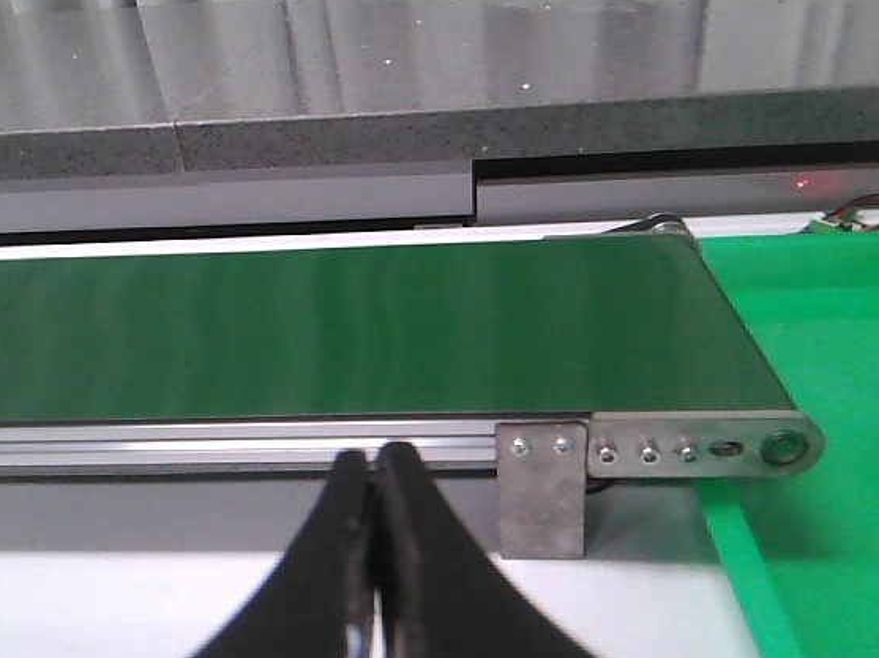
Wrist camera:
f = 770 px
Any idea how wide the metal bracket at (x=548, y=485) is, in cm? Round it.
3cm
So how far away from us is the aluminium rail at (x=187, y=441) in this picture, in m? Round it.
0.32m
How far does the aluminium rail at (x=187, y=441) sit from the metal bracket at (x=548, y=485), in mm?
145mm
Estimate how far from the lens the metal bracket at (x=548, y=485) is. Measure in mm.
305mm
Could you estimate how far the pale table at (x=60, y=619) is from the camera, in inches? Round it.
13in
